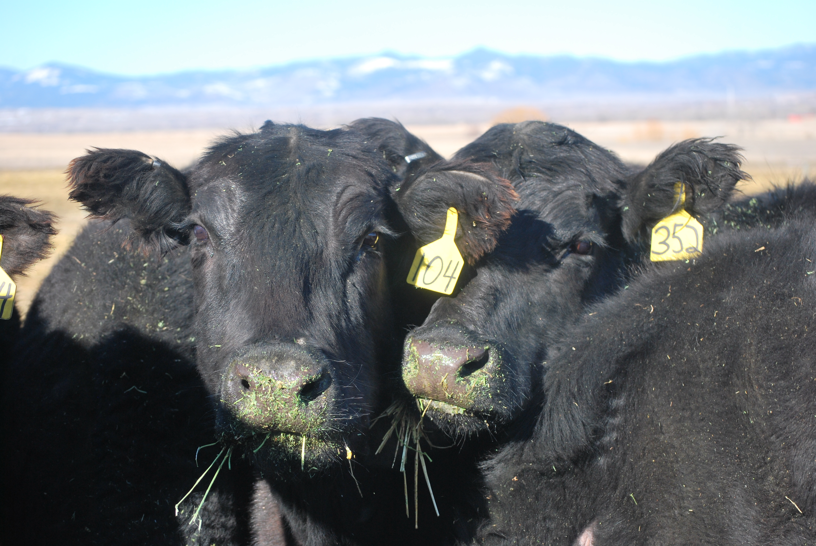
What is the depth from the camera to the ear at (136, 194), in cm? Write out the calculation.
Edge pixels: (69, 164), (187, 237)
Real span across the view ≈ 18.8 cm
Span in the image = √((187 − 69)² + (237 − 164)²) = 139 px
Focal length ≈ 2110 px
Distance = focal length × real span / span in the image = 2110 × 18.8 / 139 = 285.4 cm
